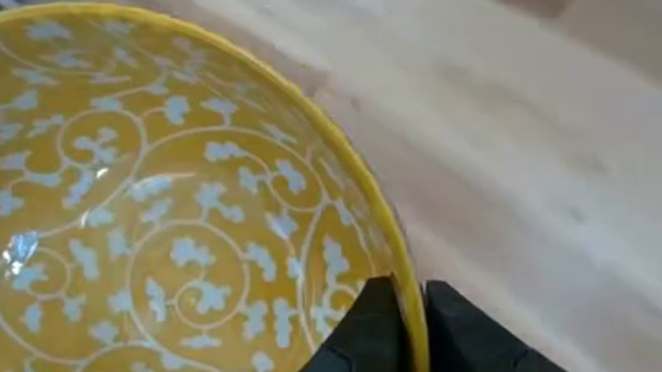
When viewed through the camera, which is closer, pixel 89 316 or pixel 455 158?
pixel 89 316

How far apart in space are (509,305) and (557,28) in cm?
15.6

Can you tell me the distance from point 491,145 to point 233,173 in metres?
0.178

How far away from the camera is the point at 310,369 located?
0.068 meters

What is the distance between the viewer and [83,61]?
0.392 feet

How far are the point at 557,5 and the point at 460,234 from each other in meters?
0.144

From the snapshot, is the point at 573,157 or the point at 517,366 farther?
the point at 573,157

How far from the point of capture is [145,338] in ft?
0.451

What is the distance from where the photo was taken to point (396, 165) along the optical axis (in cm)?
29.0

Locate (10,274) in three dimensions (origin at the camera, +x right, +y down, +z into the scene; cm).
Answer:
(-7.8, 2.2, 13.3)

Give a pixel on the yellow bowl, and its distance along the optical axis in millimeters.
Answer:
[109,275], 137 millimeters

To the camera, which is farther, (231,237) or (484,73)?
(484,73)

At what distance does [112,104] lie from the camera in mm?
131

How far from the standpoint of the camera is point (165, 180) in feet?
0.459

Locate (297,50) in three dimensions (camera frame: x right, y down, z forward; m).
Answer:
(-0.021, -0.085, 0.342)

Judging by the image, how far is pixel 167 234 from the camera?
0.138 m

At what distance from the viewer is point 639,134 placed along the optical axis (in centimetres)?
25.4

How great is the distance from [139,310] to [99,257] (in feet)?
0.055
